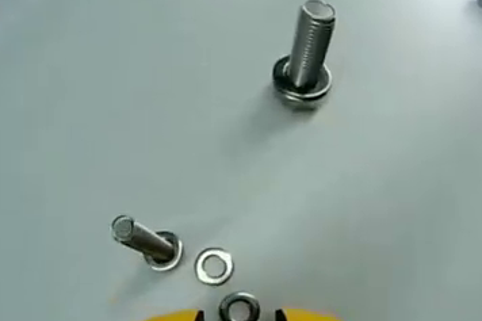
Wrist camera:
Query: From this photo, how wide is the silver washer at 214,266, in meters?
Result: 0.019 m
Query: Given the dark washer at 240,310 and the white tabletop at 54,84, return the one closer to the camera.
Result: the dark washer
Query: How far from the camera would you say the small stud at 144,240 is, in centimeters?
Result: 9.8 cm
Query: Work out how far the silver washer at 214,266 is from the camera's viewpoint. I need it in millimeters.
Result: 137 mm
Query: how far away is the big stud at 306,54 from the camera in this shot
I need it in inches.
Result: 5.3 in
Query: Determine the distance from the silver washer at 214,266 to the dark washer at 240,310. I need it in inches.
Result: 1.0 in
